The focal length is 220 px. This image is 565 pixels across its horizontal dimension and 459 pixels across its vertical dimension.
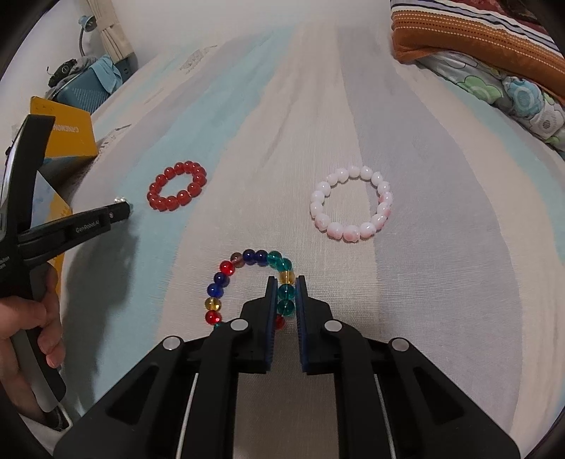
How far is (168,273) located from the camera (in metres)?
0.155

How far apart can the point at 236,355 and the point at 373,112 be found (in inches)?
12.57

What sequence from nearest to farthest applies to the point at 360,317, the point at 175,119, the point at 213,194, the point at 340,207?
the point at 360,317 < the point at 340,207 < the point at 213,194 < the point at 175,119

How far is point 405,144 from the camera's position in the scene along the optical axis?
213 mm

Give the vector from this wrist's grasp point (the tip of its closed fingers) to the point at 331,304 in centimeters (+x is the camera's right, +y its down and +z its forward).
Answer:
(2.7, 1.1, 0.2)

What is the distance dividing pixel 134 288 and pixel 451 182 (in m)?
0.320

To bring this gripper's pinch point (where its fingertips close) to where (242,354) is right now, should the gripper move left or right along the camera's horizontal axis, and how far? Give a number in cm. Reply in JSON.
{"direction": "left", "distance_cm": 1.7}

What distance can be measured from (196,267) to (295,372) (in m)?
0.104

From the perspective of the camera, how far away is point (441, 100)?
0.300m

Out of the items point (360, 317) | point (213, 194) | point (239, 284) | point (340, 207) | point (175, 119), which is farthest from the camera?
point (175, 119)

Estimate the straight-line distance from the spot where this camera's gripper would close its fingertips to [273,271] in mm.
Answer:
23

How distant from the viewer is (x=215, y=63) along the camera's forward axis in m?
0.521

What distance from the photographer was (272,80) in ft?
1.188

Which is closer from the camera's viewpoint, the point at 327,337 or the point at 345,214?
the point at 327,337

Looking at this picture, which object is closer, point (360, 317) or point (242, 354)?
point (242, 354)

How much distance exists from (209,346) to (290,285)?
0.074m

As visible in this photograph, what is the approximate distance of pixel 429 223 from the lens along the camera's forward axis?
6.06 inches

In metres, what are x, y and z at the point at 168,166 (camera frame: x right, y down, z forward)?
(-0.150, -0.081, 0.235)

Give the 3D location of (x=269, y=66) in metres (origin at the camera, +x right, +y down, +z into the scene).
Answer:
(-0.045, -0.398, 0.419)

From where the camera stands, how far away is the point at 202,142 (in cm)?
25.5

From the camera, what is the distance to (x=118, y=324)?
13.2cm

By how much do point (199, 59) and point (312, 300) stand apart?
90.1cm

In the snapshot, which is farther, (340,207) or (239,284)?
(340,207)

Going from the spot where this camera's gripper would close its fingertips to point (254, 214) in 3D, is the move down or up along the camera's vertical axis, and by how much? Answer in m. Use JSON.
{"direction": "up", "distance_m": 0.050}

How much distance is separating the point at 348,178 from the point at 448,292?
0.126 m

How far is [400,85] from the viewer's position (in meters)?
0.330

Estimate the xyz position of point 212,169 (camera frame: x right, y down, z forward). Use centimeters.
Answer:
(-8.1, -6.5, 21.8)
